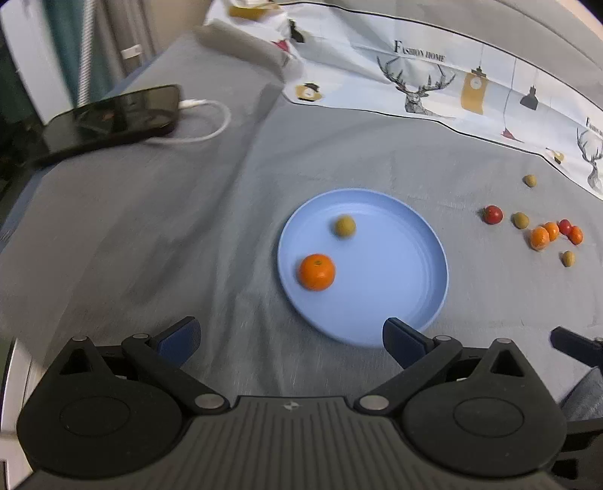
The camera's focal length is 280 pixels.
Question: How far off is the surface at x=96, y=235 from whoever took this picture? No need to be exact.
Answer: 161 mm

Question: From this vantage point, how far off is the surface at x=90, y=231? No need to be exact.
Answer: 159 mm

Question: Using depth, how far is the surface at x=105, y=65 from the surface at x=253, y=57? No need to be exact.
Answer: 537 mm

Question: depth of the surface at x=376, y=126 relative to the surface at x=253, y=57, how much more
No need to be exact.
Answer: 127 mm

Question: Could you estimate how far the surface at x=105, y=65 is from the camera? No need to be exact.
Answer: 499 mm

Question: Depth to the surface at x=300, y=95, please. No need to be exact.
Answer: 499 mm

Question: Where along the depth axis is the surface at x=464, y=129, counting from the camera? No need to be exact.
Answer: 461 mm

